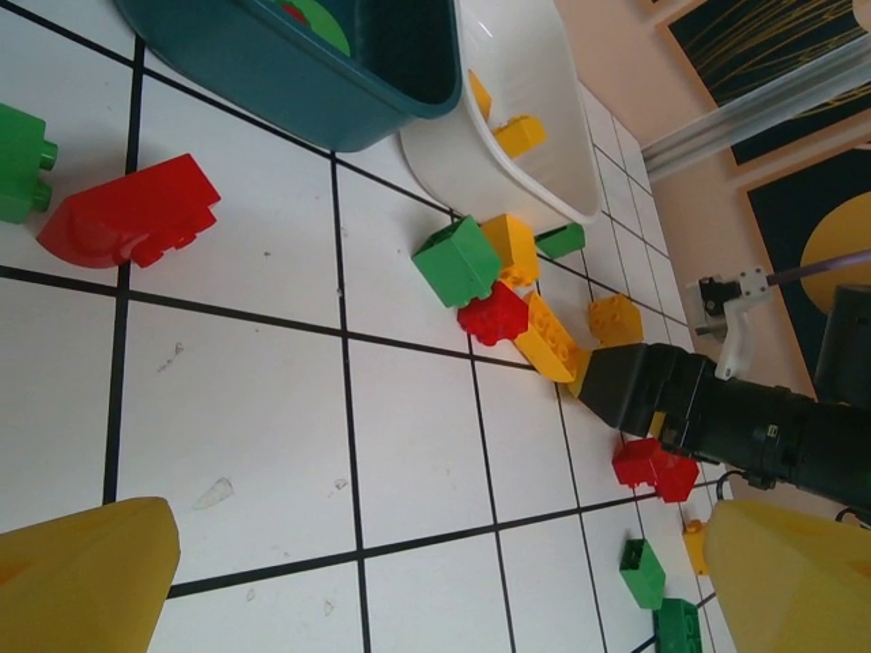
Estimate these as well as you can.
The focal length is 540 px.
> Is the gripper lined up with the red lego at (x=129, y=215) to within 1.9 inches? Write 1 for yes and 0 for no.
0
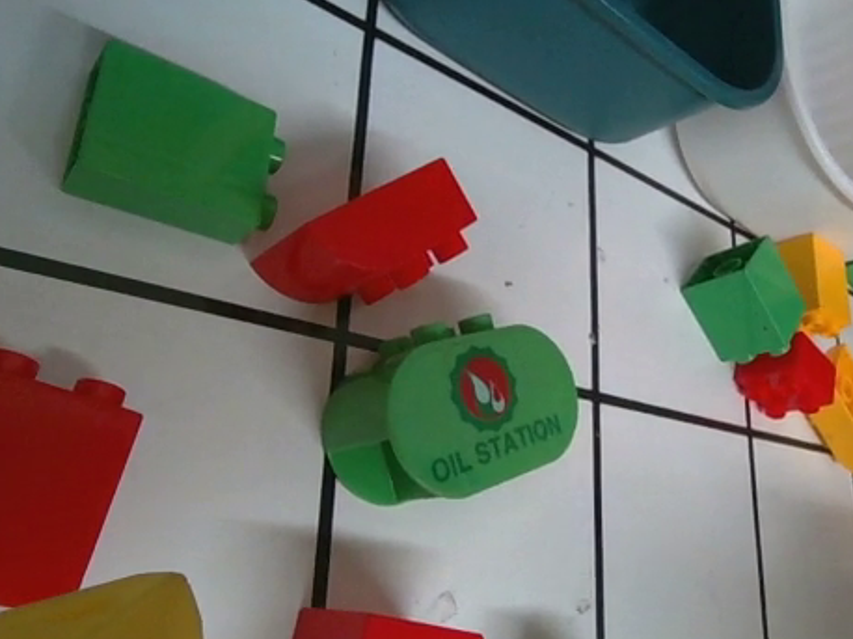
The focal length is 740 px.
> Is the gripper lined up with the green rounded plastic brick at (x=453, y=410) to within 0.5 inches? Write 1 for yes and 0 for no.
0
